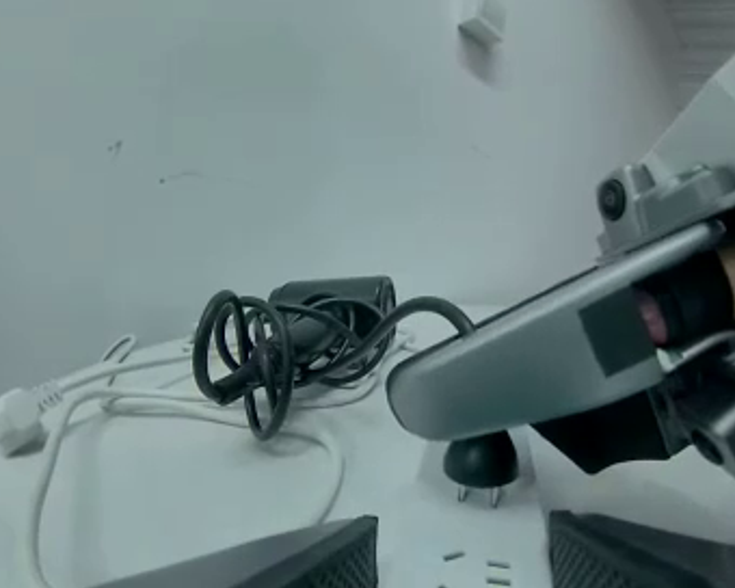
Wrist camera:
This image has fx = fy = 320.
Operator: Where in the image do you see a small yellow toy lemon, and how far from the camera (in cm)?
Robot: Not in view.
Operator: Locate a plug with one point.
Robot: <480, 455>
